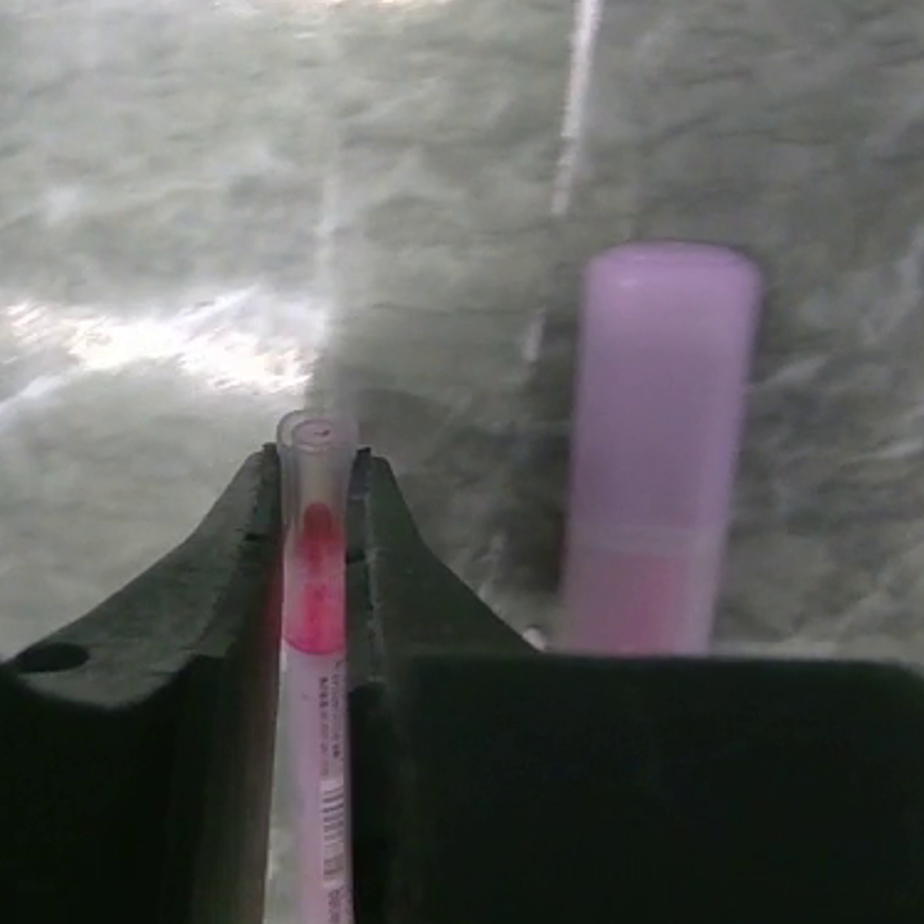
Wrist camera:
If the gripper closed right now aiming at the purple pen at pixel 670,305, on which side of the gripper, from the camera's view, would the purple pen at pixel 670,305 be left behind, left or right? Right
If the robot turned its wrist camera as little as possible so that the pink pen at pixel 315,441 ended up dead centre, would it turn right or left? Left
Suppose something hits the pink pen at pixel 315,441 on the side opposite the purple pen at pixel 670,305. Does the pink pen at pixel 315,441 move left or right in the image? Right
